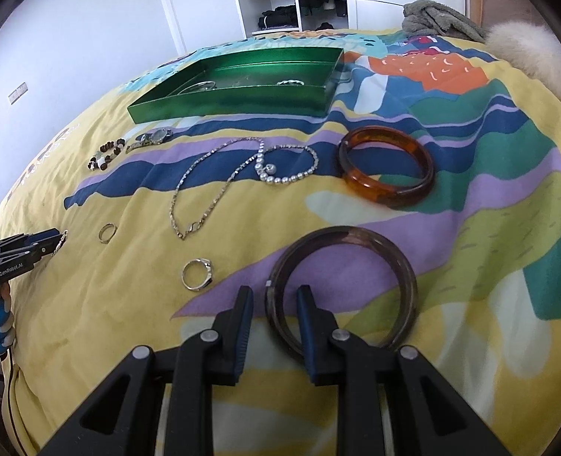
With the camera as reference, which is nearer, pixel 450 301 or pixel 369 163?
pixel 450 301

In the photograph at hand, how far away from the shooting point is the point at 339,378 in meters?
0.062

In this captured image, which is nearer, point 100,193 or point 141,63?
point 100,193

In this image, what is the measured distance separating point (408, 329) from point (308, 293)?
5.2 centimetres

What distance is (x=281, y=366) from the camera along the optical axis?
0.088 meters

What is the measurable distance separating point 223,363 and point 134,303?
86 millimetres

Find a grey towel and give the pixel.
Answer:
[438,18]

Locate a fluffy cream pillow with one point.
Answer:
(527,51)

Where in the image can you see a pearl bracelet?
(289, 168)

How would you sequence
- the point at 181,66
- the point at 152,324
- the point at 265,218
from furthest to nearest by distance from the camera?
the point at 181,66 > the point at 265,218 > the point at 152,324

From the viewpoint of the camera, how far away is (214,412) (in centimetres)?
7.4

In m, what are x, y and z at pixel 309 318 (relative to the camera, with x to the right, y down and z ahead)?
(0.012, 0.037, 0.089)

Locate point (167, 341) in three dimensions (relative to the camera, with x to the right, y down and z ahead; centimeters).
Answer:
(-5.9, 5.9, 9.8)

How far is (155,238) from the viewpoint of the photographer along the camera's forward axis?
145 mm

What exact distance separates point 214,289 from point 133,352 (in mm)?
59

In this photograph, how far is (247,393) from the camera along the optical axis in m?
0.081

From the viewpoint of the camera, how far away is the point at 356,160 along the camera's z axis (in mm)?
154

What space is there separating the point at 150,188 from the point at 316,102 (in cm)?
17.6

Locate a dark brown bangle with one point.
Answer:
[409, 275]

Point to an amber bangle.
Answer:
(386, 168)

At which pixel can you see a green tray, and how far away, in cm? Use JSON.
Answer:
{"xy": [234, 96], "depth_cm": 21.5}

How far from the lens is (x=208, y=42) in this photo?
5.513 feet

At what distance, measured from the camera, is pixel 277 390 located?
0.081 metres
